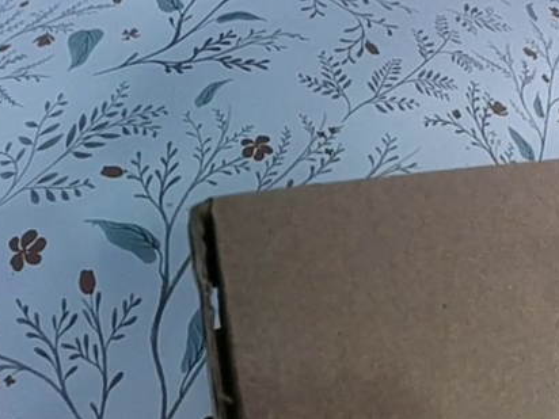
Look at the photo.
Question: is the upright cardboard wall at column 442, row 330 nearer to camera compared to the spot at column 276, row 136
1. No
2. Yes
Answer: 2. Yes

